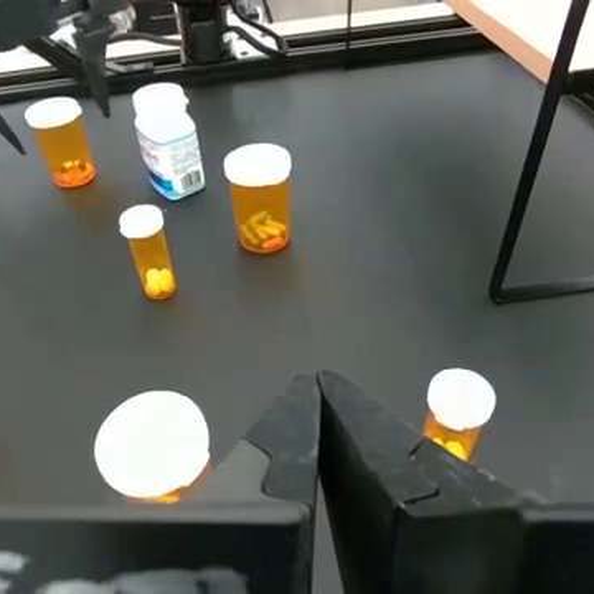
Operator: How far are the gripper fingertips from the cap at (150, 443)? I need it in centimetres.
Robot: about 12.7cm
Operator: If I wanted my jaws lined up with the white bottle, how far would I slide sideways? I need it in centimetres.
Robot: 8.6cm left
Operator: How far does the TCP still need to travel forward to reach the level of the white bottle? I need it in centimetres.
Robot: about 33.9cm
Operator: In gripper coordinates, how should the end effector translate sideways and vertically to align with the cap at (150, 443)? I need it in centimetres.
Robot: 5.6cm left, 7.5cm down
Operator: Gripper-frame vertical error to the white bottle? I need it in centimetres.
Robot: 3.6cm up
